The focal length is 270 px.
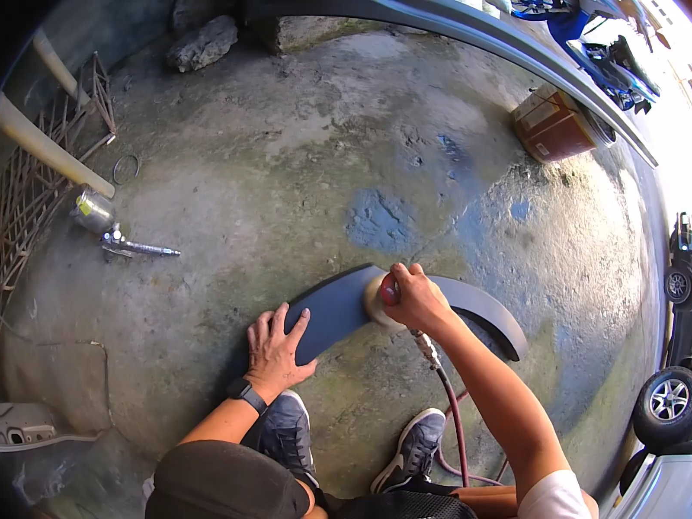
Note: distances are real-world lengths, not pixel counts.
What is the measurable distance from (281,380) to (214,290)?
228mm

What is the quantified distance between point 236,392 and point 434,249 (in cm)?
51.2

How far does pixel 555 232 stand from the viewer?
729 mm

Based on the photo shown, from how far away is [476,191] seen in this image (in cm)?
65.5

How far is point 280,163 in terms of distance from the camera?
55.1cm

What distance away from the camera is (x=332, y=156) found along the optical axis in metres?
0.578

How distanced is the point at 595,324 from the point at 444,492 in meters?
1.004

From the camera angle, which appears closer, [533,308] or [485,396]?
[485,396]

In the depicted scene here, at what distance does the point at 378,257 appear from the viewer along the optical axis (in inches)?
22.54

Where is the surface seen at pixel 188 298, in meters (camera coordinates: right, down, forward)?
(-0.326, 0.075, 0.480)

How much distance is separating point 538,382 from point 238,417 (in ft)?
2.874

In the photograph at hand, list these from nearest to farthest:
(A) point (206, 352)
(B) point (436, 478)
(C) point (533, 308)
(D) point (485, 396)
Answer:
(D) point (485, 396)
(A) point (206, 352)
(B) point (436, 478)
(C) point (533, 308)

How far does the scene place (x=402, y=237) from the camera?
594mm

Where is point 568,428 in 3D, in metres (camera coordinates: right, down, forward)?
(0.951, 0.724, 0.670)

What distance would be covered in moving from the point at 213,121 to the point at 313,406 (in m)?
0.691

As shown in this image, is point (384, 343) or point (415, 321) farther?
point (384, 343)

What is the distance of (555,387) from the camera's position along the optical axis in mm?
665

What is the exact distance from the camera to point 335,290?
1.784 ft

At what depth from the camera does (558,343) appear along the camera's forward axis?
679 mm

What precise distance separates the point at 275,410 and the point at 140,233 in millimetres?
479

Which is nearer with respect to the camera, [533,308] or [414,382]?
[414,382]

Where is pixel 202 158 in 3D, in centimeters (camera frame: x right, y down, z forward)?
(-32.8, -23.0, 51.4)

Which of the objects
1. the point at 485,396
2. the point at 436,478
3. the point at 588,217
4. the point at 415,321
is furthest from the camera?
the point at 588,217
